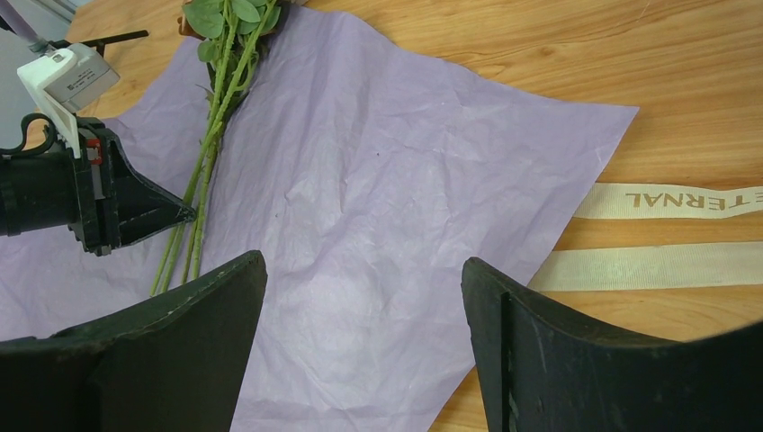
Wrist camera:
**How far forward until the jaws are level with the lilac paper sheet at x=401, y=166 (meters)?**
0.143 m

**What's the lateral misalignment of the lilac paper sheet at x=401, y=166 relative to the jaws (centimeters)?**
right: 2.4 cm

